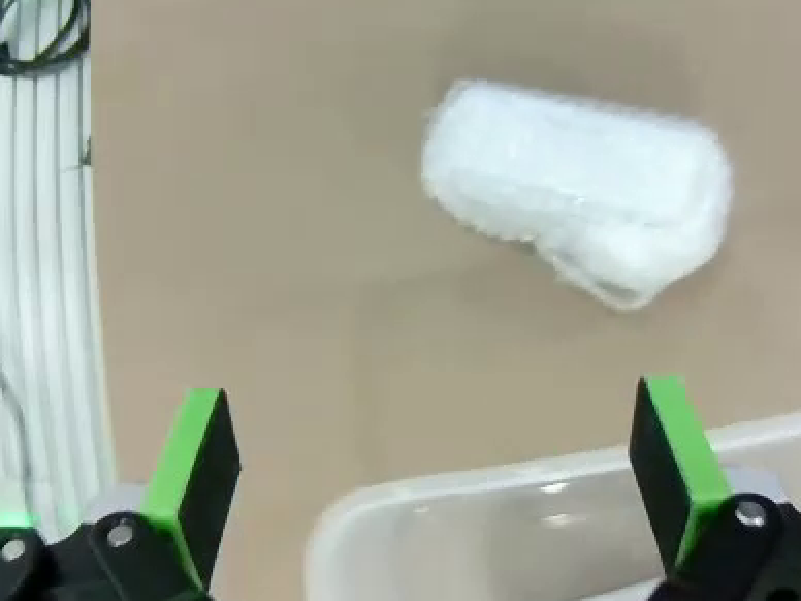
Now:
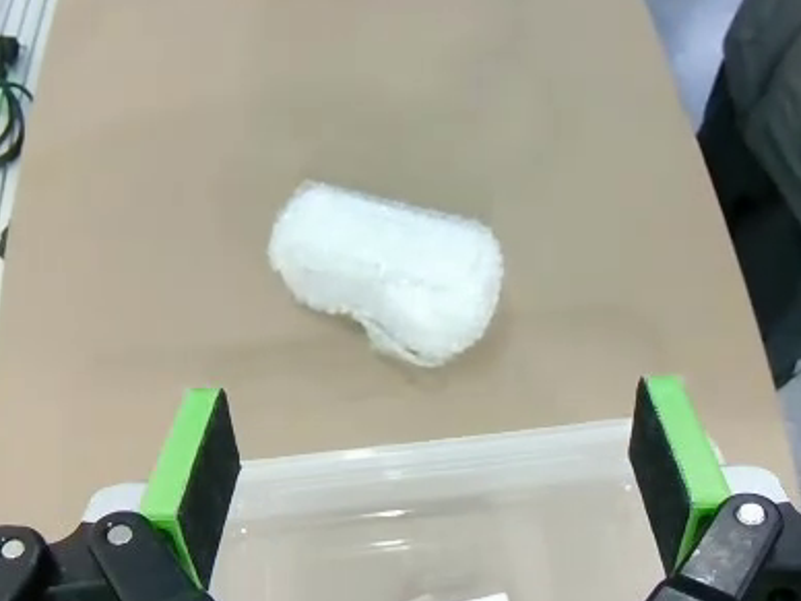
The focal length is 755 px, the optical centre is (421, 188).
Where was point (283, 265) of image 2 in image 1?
[440, 192]
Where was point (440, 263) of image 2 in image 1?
[652, 187]
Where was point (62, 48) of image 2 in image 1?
out of view
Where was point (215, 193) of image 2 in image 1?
[334, 82]
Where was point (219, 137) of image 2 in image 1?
[328, 7]
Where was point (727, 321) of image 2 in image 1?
out of view
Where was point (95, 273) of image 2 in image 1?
[201, 203]
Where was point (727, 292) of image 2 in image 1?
out of view
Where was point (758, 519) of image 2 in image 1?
on the gripper
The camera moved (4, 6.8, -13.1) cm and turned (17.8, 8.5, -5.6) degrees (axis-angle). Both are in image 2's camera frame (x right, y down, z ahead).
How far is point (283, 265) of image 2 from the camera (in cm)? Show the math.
In image 1: (440, 192)
Lens distortion: small
With the camera's turn undone = (440, 192) rotated by (-17.8, -8.5, 5.6) degrees = (312, 432)
Disparity in y = 432 − 265 = 167 px
Pixels from centre = 432 − 188 = 244 px
Depth = (focal length × move down − pixels from centre × move ahead) / disparity = (755 × 6.8 − 244 × (-13.1)) / 167 = (5134 − (-3196.4)) / 167 = 8330.4 / 167 = 49.9 cm
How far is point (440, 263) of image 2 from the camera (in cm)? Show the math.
In image 1: (652, 187)
Lens distortion: small
With the camera's turn undone = (652, 187) rotated by (-17.8, -8.5, 5.6) degrees = (529, 443)
Disparity in y = 443 − 263 = 180 px
Pixels from centre = 443 − 188 = 255 px
Depth = (focal length × move down − pixels from centre × move ahead) / disparity = (755 × 6.8 − 255 × (-13.1)) / 180 = (5134 − (-3340.5)) / 180 = 8474.5 / 180 = 47.1 cm
